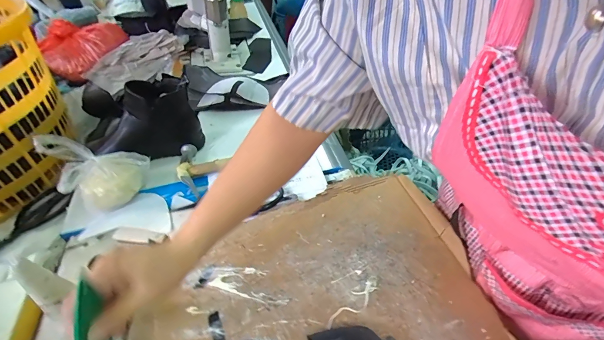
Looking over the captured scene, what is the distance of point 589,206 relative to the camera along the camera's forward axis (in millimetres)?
151

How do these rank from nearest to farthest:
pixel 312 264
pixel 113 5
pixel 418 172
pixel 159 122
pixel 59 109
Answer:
pixel 312 264
pixel 159 122
pixel 59 109
pixel 418 172
pixel 113 5

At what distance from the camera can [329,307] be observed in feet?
1.27

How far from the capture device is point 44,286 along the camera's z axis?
34.6 centimetres

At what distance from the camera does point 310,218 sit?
1.602 feet

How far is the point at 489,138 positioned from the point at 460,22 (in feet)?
0.26

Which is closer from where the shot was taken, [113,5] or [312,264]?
[312,264]

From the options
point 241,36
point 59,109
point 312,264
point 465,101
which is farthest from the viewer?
point 241,36

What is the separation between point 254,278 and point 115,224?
265 millimetres

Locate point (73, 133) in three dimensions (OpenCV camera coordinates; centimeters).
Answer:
(-50.3, -8.0, 68.4)

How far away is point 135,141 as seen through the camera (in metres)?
0.58

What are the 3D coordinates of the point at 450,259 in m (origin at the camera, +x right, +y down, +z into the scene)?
(0.205, 0.123, 0.428)

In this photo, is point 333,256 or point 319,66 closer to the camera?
point 319,66

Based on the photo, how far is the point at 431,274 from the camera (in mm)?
415

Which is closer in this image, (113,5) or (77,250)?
(77,250)

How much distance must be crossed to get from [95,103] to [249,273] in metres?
0.53

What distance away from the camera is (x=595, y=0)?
0.14 meters

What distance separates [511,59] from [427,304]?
0.31 metres

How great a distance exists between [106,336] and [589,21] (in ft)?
1.25

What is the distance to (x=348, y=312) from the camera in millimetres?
380

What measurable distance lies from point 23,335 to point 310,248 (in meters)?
0.38

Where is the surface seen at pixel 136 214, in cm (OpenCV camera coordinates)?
(-28.3, 7.6, 53.1)

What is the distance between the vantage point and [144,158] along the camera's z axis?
22.36 inches
